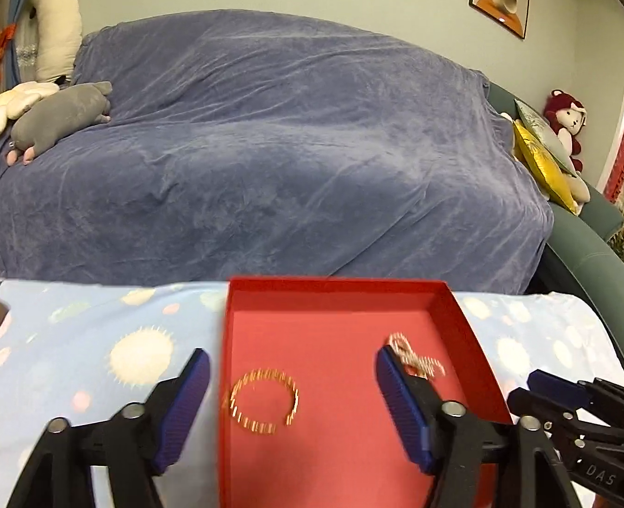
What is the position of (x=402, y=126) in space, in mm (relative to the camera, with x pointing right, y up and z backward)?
(355, 498, -999)

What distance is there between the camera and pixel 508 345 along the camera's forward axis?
314mm

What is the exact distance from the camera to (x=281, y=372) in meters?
0.241

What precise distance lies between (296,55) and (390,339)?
1056 mm

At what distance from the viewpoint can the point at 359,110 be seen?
96.7 centimetres

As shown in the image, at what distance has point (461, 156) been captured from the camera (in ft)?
3.145

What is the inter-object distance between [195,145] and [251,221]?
0.259 meters

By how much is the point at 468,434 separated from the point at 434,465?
0.013 meters

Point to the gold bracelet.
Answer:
(263, 401)

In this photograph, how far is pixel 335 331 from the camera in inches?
11.38

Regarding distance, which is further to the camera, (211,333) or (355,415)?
(211,333)

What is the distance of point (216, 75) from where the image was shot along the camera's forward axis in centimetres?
85.2

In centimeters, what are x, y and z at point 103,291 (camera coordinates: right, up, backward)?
(-24.0, -3.8, -26.7)

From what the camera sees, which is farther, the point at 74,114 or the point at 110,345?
the point at 74,114

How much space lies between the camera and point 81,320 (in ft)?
0.750

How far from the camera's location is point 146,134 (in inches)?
27.77

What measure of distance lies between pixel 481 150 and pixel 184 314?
1262 mm

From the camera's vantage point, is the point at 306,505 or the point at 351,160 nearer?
the point at 306,505
